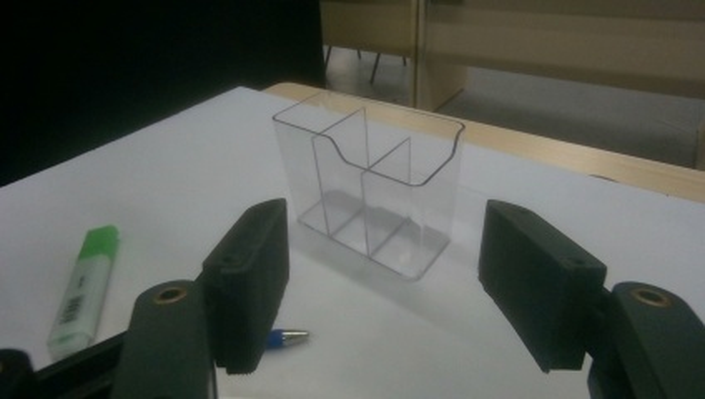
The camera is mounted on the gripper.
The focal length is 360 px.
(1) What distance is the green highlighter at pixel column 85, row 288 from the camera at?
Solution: 10.3 inches
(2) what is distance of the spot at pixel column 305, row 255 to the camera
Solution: 11.5 inches
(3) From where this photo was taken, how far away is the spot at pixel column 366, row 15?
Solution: 67.2 inches
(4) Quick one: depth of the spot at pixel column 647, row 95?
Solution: 79.2 inches
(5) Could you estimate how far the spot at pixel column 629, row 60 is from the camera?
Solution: 50.6 inches
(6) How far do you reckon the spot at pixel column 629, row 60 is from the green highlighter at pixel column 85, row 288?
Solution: 65.8 inches
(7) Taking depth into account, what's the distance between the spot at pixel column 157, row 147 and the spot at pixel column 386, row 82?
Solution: 80.5 inches
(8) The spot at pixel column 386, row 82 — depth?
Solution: 91.5 inches
